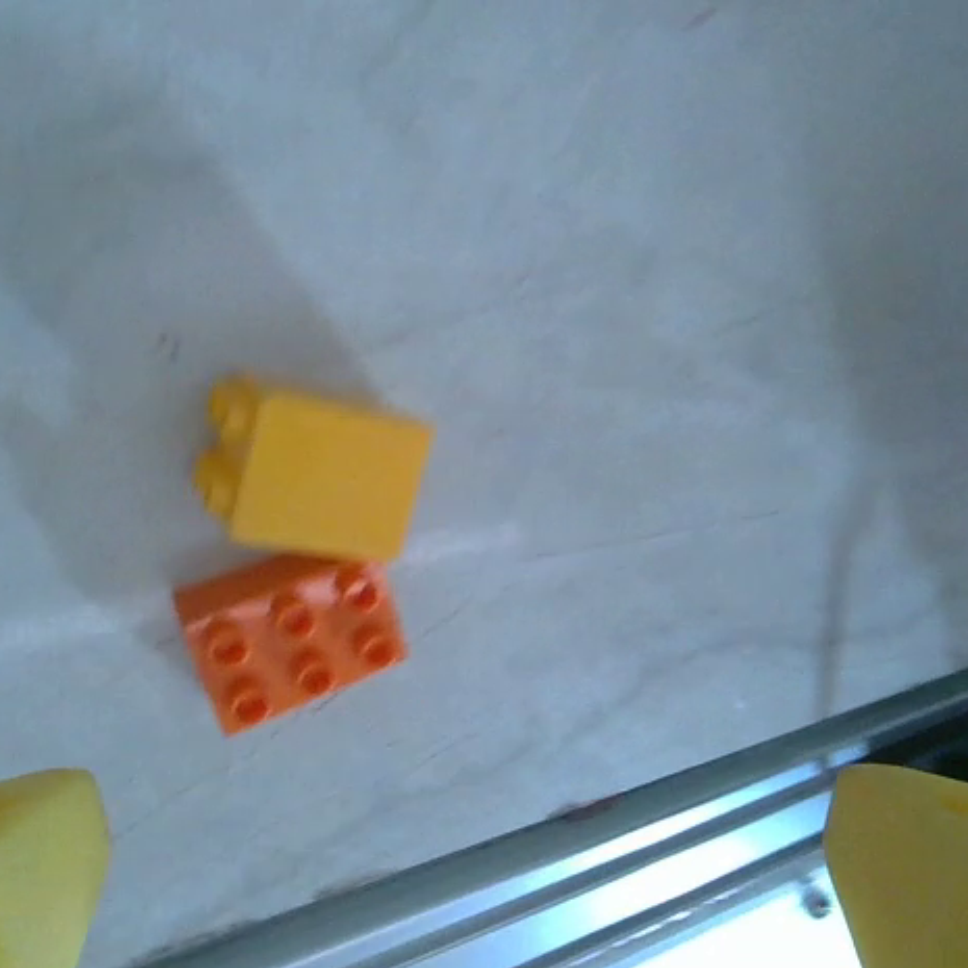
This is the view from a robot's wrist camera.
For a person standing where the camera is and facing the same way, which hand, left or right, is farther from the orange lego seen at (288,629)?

Right.

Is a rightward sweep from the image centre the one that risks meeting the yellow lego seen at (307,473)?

No.

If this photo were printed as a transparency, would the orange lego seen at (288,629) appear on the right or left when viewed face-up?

Left.

